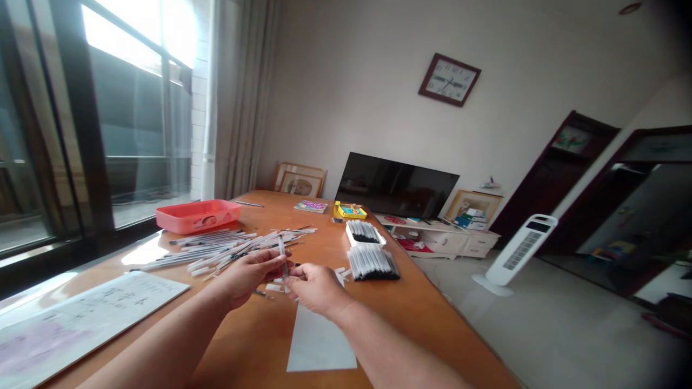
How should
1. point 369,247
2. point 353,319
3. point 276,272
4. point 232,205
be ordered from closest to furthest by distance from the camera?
point 353,319
point 276,272
point 369,247
point 232,205

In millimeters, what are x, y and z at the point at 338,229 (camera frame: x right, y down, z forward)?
(-41, 184, 791)

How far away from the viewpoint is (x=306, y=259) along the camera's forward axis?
0.498 meters

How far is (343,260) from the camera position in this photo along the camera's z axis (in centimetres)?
53.3

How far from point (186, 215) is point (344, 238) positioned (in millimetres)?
602

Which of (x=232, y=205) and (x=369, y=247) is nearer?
(x=369, y=247)

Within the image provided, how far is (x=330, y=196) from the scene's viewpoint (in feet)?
5.985

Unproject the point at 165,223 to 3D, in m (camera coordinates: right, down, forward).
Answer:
(-0.546, 0.097, 0.518)

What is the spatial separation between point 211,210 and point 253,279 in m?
0.578

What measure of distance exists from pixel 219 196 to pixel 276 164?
0.801m

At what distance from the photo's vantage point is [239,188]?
4.169 ft

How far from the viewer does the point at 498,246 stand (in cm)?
248.2

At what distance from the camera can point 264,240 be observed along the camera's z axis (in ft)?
1.850

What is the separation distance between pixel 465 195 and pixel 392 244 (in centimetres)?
232.5

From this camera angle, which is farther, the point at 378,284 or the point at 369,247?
the point at 369,247

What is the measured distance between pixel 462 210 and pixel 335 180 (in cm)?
190.8

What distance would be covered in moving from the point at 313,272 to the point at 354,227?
41.1cm

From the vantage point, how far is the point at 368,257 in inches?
20.69

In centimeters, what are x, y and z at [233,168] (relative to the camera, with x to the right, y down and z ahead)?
(-76.1, -27.9, 114.8)

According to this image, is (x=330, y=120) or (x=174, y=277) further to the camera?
(x=330, y=120)

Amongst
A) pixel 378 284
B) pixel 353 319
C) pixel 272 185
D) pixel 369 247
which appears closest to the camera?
pixel 353 319

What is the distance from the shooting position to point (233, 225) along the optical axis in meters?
0.638

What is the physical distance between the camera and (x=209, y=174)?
3.636 feet
